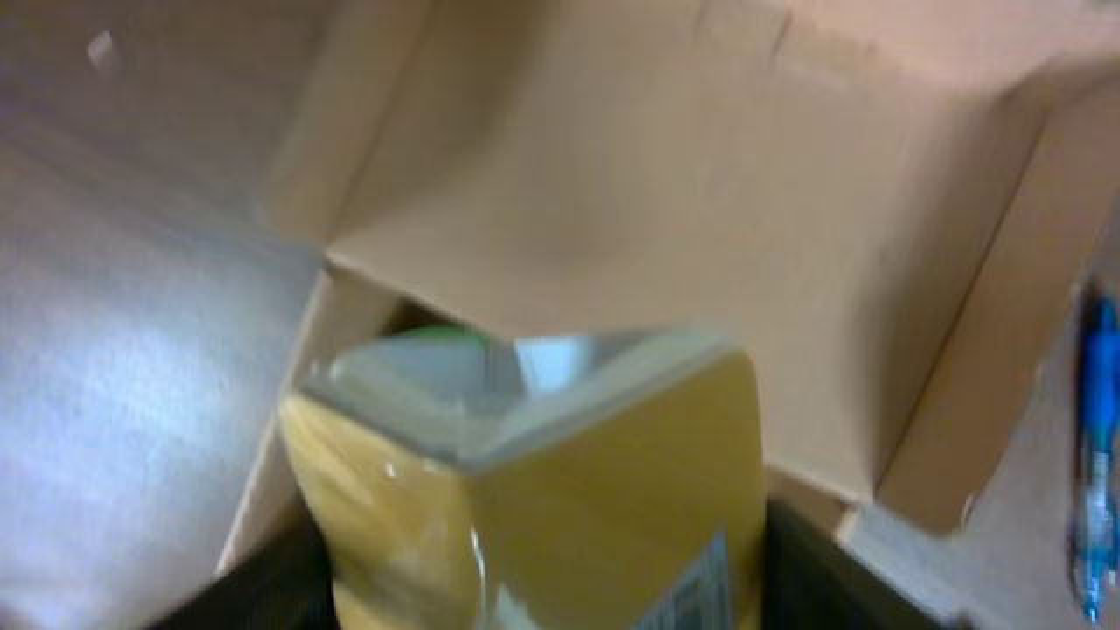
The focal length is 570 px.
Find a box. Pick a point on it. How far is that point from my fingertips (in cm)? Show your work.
Where the fingertips would meet: pixel (553, 522), depth: about 9.5 cm
Box: pixel (807, 174), depth: about 17.8 cm
Ahead = object depth - fingertip depth = 17.8 - 9.5 = 8.3 cm
Right of the fingertips: about 8.0 cm
Down from the fingertips: about -7.9 cm
Distance = sqrt(ahead^2 + right^2 + down^2) = sqrt(8.3^2 + 8.0^2 + (-7.9)^2) = 14.0 cm
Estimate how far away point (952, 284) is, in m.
0.172
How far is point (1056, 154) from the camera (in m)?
0.164
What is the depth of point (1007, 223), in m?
0.170
